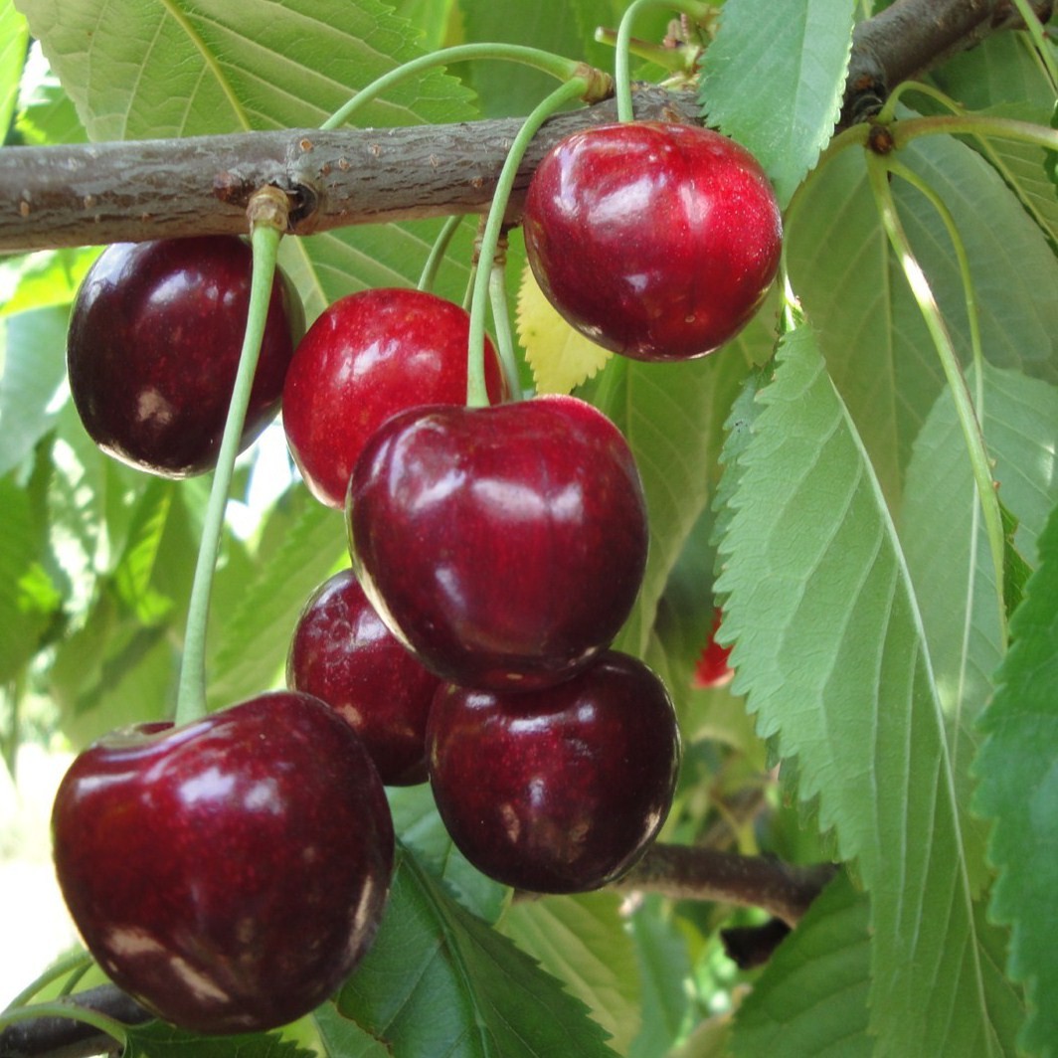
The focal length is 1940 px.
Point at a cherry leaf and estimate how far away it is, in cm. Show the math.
Position in the image: (554, 343)
Opposite edges: (522, 273), (579, 384)
Span in pixels = √((579 − 522)² + (384 − 273)²) = 125 px
Real span ≈ 1.3 cm
Distance = focal length × real span ÷ span in pixels = 1940 × 1.3 ÷ 125 = 20.2 cm
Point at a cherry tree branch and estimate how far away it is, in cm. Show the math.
Position in the image: (728, 878)
Opposite edges: (628, 872), (821, 889)
Span in pixels = √((821 − 628)² + (889 − 872)²) = 194 px
Real span ≈ 2.5 cm
Distance = focal length × real span ÷ span in pixels = 1940 × 2.5 ÷ 194 = 25.0 cm
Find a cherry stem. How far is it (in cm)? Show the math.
Position in the image: (222, 475)
Opposite edges: (180, 721), (273, 187)
Span in pixels = √((273 − 180)² + (721 − 187)²) = 542 px
Real span ≈ 4.2 cm
Distance = focal length × real span ÷ span in pixels = 1940 × 4.2 ÷ 542 = 15.0 cm
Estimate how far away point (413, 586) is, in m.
0.14
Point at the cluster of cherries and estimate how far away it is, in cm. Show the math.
Position in the image: (422, 593)
Opposite edges: (180, 1024), (637, 122)
Span in pixels = √((637 − 180)² + (1024 − 122)²) = 1011 px
Real span ≈ 8.0 cm
Distance = focal length × real span ÷ span in pixels = 1940 × 8.0 ÷ 1011 = 15.4 cm
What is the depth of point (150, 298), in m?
0.17
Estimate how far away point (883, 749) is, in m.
0.16
